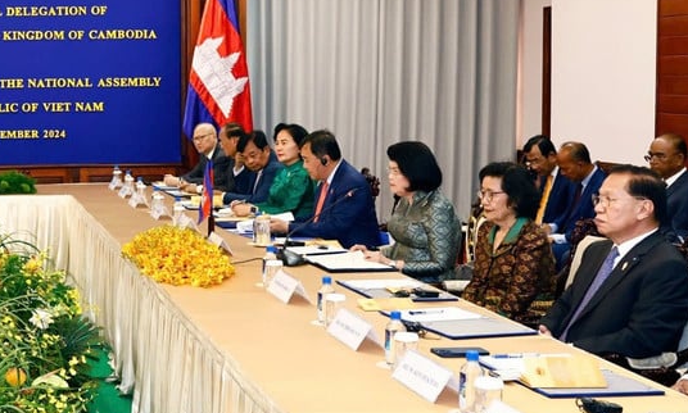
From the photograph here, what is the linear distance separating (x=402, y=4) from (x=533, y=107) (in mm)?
1384

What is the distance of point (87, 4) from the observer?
9972mm

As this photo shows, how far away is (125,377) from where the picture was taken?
17.1 ft

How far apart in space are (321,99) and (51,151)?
88.1 inches

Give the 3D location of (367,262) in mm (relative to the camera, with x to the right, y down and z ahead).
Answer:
(90, 212, 4795)

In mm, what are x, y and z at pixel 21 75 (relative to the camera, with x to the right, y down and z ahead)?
(-2570, -1048, 10006)

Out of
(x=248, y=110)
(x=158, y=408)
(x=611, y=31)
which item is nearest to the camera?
(x=158, y=408)

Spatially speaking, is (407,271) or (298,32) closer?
(407,271)

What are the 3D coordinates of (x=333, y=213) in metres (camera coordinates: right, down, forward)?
(-0.05, 0.03, 5.89)

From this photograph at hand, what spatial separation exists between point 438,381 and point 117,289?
10.2 ft

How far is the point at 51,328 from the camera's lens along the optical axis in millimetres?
4761

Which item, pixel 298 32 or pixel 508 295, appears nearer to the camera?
pixel 508 295

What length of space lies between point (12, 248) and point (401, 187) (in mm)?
3544

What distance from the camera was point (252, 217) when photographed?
21.9ft

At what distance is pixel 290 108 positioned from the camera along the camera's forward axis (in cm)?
1045

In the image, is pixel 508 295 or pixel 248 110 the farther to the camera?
pixel 248 110

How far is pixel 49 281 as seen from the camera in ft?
17.1

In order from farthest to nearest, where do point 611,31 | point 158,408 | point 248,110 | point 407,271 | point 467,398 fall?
point 248,110, point 611,31, point 407,271, point 158,408, point 467,398

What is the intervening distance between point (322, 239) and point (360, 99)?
4816 mm

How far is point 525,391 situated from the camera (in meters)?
2.68

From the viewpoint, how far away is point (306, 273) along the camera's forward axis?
4585 mm

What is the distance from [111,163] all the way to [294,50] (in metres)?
1.76

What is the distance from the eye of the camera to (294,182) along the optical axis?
704 centimetres
